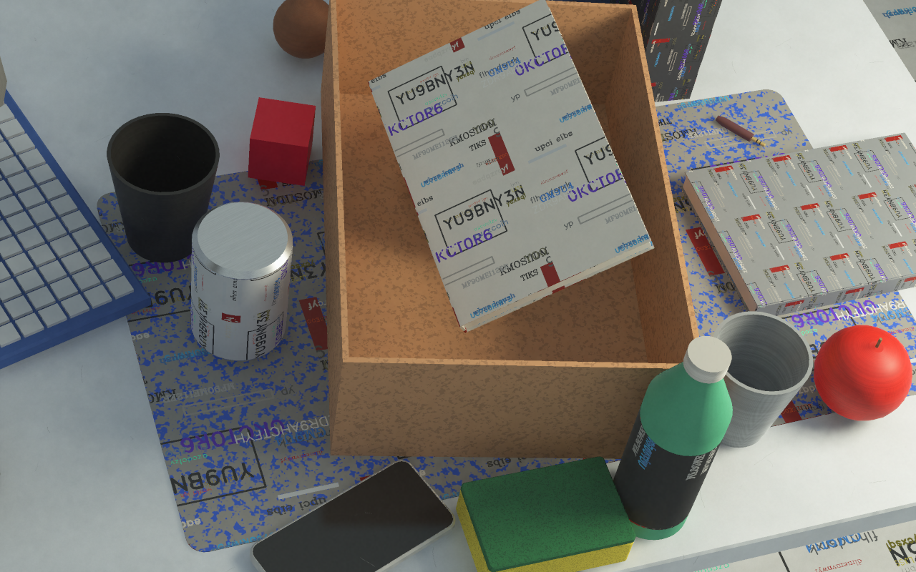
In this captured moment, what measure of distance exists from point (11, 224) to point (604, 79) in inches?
20.78

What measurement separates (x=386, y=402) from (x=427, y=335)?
0.138 m

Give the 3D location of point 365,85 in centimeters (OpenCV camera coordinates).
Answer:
(-8.1, -17.6, 152.2)

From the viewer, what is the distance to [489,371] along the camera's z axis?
4.017 ft

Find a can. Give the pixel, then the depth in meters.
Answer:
(240, 280), 1.256 meters

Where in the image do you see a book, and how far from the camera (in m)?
[508, 166], 1.311 m

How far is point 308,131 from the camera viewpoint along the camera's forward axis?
1432 mm

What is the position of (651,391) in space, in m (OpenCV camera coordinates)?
(0.134, 0.073, 1.197)

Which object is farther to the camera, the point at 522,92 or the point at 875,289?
the point at 875,289

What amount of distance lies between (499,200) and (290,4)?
0.333m

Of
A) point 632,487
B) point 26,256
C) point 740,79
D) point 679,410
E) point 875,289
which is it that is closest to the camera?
point 679,410

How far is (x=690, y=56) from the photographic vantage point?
5.048ft

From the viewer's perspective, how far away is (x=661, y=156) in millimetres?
1366

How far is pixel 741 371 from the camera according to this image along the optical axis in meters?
1.362

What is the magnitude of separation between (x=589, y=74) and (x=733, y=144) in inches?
5.77

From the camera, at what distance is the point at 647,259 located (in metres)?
1.393

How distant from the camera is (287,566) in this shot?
1225 mm

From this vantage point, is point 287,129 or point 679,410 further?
point 287,129

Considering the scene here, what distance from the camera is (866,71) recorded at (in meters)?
1.639
